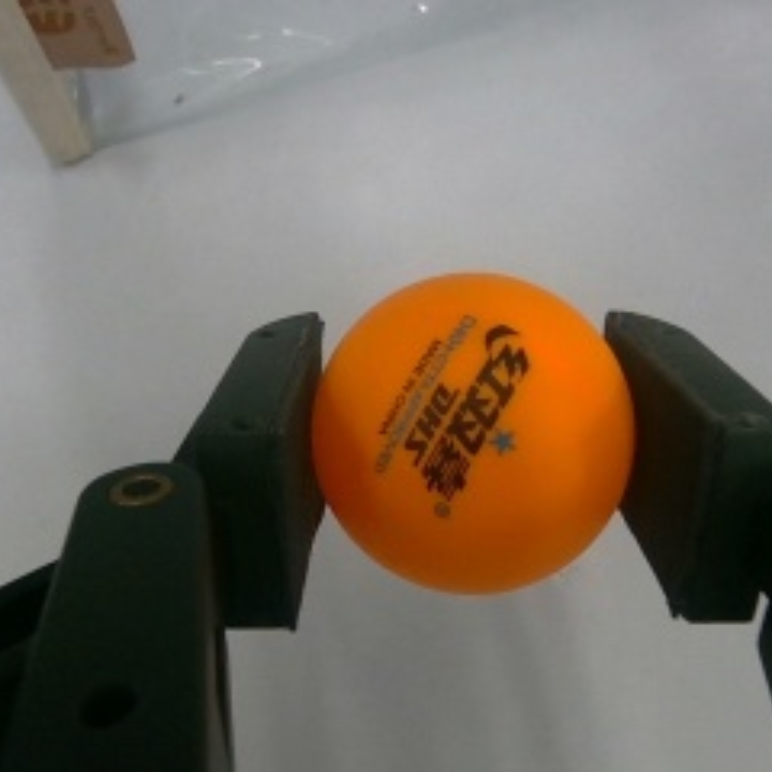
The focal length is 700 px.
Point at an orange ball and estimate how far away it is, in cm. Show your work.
Pixel: (474, 406)
Endpoints: (472, 275), (472, 590)
Span in the image = 590 - 275 = 315 px
Real span ≈ 4.1 cm
Depth = focal length * real span / span in the image = 700 * 4.1 / 315 = 9.1 cm
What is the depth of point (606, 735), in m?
0.145
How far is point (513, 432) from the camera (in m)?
0.084
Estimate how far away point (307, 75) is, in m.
0.178
